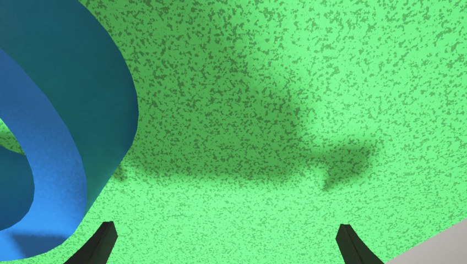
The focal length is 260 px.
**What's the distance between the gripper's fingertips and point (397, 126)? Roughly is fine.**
Approximately 4 in.

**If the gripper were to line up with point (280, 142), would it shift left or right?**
Right.

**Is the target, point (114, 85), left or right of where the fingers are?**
Left.

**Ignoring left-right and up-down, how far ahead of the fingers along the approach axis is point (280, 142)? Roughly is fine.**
Approximately 1 in.

